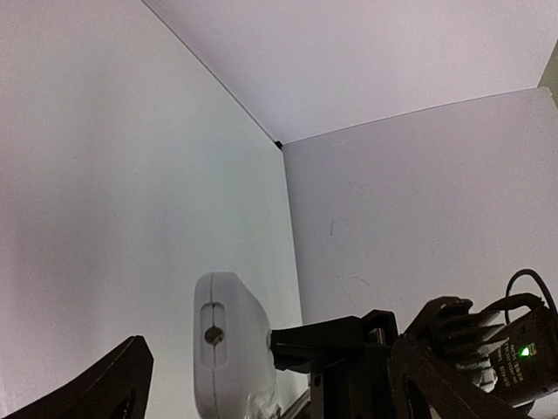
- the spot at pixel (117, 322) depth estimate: 25.0 cm.
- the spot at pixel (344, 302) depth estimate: 77.0 cm.
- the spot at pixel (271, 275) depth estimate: 64.0 cm.
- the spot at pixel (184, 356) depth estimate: 32.5 cm.
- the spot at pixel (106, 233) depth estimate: 26.7 cm.
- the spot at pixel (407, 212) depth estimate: 76.9 cm.
